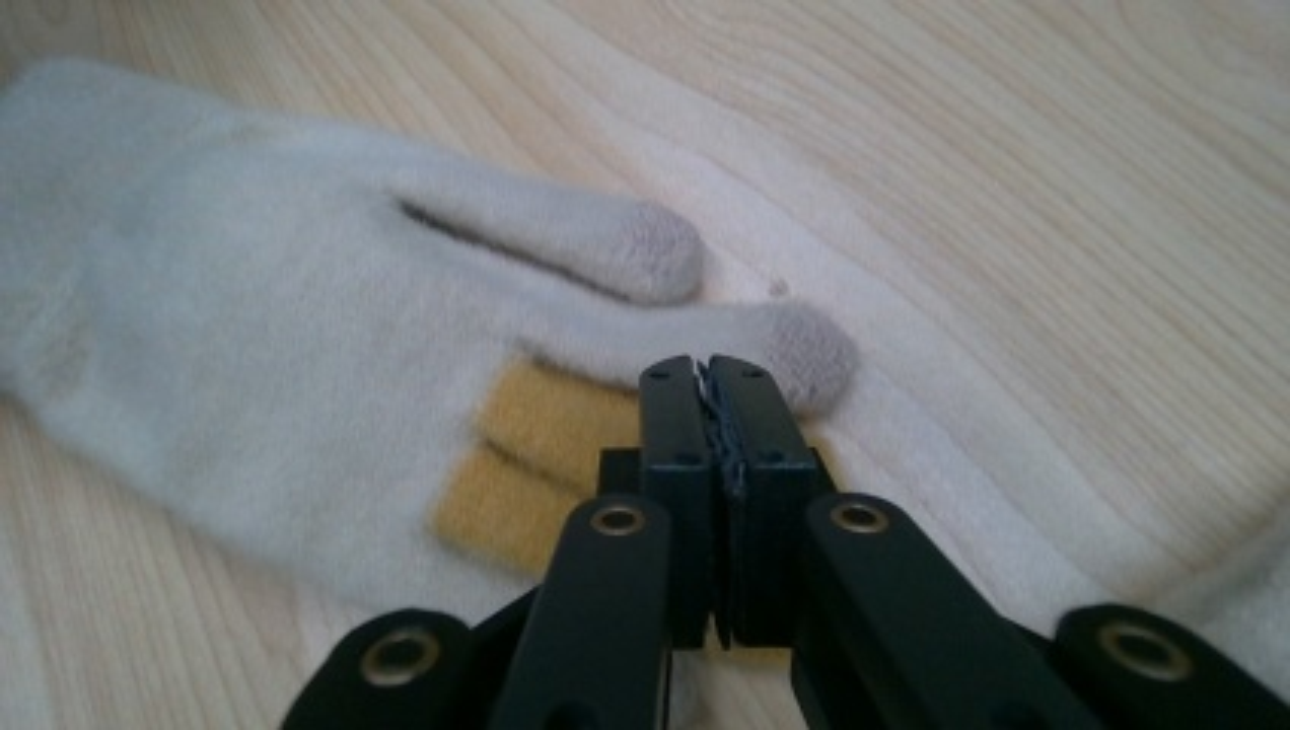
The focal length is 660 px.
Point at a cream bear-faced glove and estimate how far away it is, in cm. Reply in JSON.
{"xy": [287, 281], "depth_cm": 10.0}
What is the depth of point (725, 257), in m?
0.14
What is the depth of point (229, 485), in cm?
9.7
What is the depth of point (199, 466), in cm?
9.8
